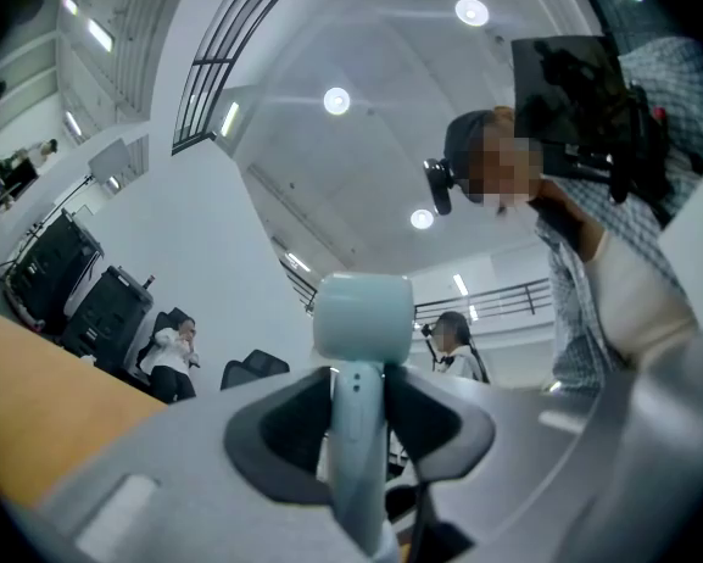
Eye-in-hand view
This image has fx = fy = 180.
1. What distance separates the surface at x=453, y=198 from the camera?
about 3.61 meters
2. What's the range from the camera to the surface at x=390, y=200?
about 4.19 meters
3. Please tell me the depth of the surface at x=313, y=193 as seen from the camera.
about 4.60 meters
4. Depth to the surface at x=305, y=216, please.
about 5.26 meters
